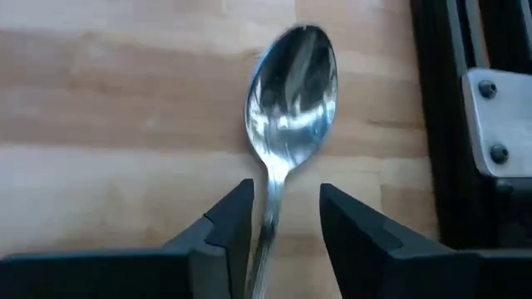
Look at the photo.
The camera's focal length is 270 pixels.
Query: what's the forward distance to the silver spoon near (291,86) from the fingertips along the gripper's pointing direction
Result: Approximately 2.1 cm.
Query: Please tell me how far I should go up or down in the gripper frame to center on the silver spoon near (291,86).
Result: 4.1 cm up.
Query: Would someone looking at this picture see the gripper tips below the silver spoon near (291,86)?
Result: Yes.
